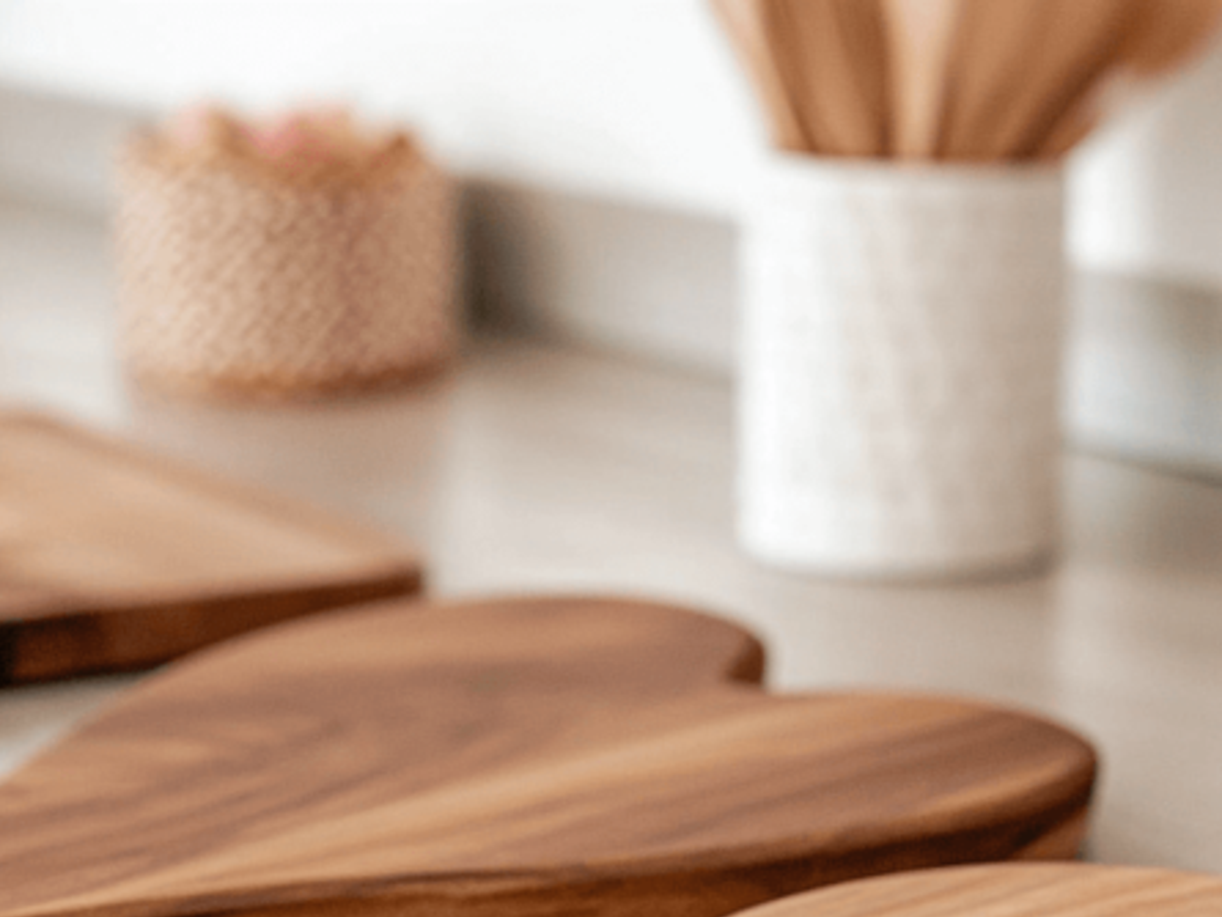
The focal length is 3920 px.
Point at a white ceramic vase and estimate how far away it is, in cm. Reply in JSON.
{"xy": [904, 369], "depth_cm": 134.7}
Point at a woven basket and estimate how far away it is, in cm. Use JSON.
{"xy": [281, 273], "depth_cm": 170.2}
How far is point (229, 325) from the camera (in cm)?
171.1
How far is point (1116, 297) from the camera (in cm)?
159.5
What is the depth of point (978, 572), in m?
1.379
